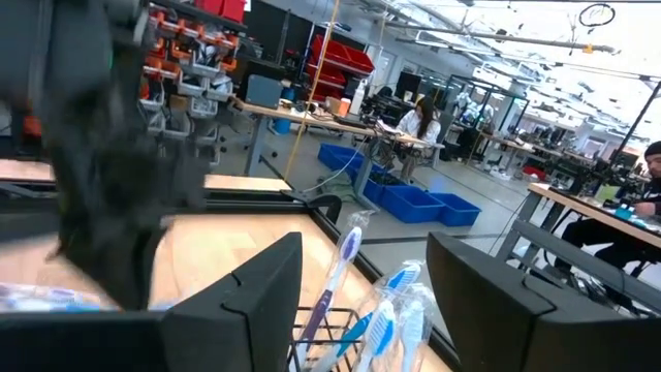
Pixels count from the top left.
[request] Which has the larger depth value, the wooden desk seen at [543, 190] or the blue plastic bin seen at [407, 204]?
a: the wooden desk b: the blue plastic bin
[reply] b
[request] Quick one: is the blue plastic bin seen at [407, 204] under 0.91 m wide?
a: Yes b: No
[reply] a
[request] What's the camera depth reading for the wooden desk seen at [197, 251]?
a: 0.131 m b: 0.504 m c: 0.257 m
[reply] b
